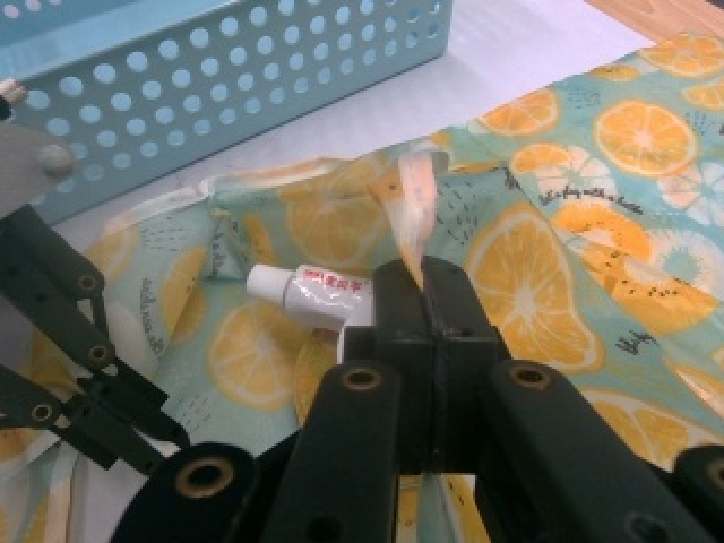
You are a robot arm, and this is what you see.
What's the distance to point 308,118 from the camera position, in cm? roughly 29.5cm
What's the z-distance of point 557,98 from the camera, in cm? roughly 27.3cm
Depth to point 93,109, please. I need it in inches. roughly 9.0in
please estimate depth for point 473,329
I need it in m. roughly 0.085m
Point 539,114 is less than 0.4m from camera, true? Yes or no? yes
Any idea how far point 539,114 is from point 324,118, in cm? roughly 12.3cm
